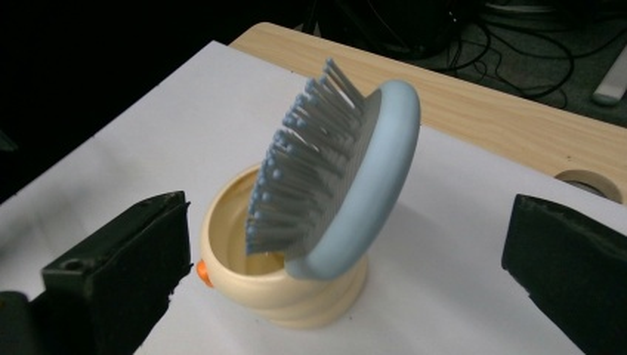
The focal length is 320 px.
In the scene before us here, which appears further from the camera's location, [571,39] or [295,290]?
[571,39]

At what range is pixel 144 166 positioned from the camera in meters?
0.413

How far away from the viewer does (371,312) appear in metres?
0.245

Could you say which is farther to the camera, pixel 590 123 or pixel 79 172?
pixel 79 172

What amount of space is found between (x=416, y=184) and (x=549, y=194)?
10.4 centimetres

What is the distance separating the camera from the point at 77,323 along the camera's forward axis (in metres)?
0.055

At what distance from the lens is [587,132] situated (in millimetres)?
302

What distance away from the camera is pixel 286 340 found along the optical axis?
250mm

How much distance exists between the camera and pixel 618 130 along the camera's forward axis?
0.295 meters

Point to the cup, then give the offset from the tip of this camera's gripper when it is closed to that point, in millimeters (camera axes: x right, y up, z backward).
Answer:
(296, 296), offset (-18, -63, -75)

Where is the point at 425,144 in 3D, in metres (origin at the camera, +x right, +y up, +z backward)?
(0.111, 0.033, -0.319)

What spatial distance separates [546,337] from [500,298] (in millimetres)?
33

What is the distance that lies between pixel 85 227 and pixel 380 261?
34.7 centimetres

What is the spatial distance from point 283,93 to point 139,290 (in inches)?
14.96

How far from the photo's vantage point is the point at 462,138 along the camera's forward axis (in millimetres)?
334

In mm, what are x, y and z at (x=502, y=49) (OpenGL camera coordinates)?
(783, 530, -1323)

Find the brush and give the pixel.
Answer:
[336,173]

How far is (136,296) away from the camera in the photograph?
0.215 feet

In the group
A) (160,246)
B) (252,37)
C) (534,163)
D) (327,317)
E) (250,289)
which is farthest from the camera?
(252,37)
